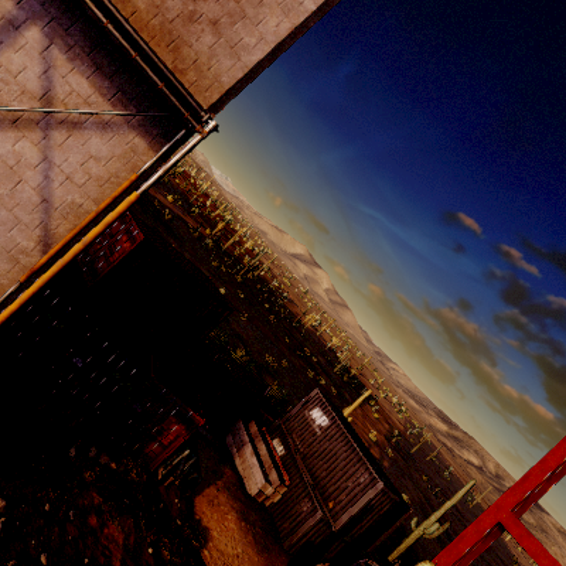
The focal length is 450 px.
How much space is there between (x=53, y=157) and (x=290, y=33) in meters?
3.61

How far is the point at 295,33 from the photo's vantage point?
5.93 metres

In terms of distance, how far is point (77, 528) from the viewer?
11.4 metres

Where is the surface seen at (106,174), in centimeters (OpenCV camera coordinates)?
(-235, -145, 569)

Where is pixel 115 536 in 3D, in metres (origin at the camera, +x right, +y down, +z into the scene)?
(-4.39, 6.44, 12.23)

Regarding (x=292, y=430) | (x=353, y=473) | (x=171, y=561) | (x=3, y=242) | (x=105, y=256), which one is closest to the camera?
(x=3, y=242)

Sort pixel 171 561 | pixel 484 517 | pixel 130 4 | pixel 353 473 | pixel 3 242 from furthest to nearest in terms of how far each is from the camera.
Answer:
1. pixel 353 473
2. pixel 171 561
3. pixel 484 517
4. pixel 3 242
5. pixel 130 4

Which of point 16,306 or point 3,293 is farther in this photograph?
point 3,293

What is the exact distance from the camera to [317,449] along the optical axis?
857 inches

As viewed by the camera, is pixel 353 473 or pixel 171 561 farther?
pixel 353 473

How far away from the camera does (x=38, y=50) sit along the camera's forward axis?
4936mm

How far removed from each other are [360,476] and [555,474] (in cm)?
985

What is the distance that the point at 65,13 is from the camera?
4883 millimetres

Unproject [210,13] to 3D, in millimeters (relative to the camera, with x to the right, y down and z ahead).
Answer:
(-943, -3477, 5377)

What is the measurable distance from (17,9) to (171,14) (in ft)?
5.94

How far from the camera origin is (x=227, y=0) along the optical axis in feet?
17.7

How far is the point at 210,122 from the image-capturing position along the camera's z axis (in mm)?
4187

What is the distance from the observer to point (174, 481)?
16400 mm

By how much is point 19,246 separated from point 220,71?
3538 millimetres

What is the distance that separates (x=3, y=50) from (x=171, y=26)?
204 centimetres

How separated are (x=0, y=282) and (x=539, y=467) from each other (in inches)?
443

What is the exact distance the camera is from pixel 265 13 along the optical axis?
5.58 m
